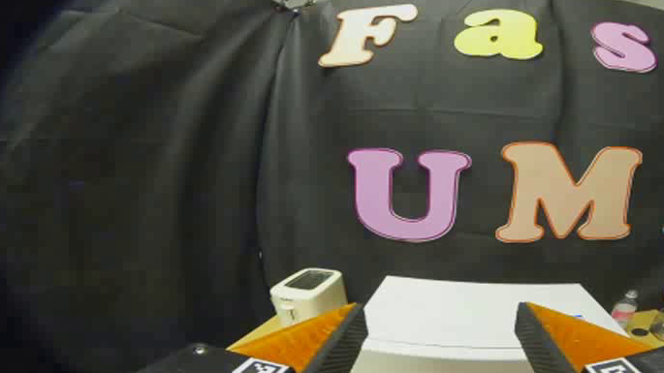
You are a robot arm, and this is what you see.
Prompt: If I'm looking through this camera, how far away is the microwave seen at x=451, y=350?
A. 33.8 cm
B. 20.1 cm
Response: A

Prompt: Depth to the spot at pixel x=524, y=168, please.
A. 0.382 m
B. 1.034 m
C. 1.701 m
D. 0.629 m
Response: D

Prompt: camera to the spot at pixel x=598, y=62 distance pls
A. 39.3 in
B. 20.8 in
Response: B

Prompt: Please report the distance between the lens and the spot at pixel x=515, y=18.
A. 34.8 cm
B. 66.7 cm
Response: B

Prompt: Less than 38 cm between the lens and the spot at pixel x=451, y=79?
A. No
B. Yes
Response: A

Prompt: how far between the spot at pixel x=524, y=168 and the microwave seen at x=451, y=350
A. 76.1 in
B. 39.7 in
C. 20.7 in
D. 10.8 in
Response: C

